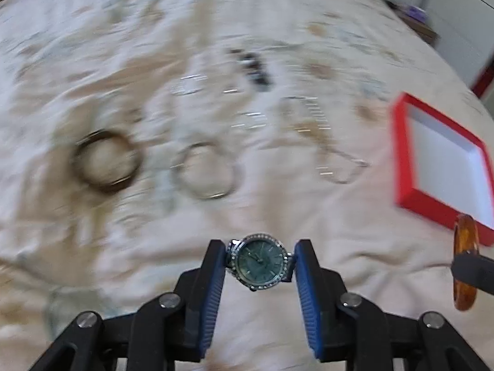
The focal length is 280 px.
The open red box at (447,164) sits 39.1 cm from the camera.
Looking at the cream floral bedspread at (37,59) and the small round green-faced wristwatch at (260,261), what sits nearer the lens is the small round green-faced wristwatch.
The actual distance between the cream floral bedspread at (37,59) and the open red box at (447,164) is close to 69.4 cm.
